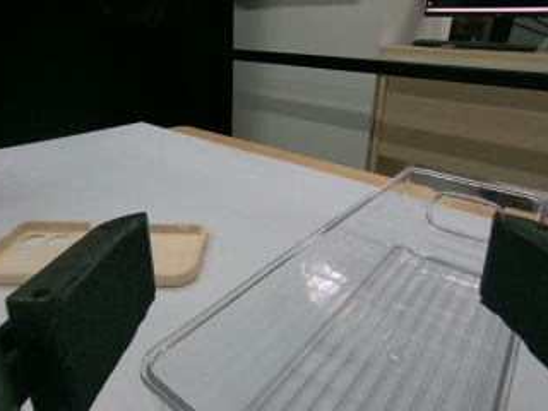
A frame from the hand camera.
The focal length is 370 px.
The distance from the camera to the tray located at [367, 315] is 24.2 centimeters.
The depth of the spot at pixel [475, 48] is 135.0 centimeters.
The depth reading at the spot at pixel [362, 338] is 22.4 centimeters.
